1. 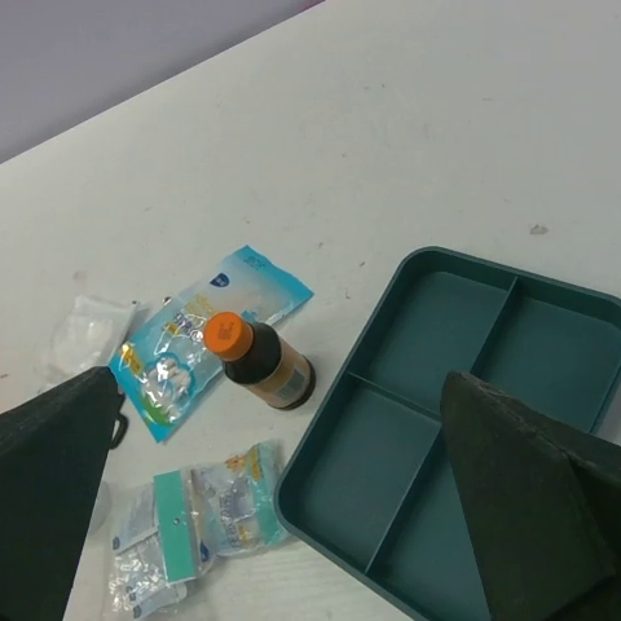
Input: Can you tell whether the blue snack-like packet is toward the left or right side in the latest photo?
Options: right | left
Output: left
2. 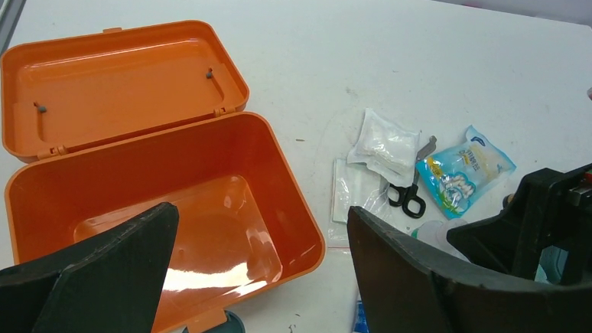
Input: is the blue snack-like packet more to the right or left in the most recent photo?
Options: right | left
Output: right
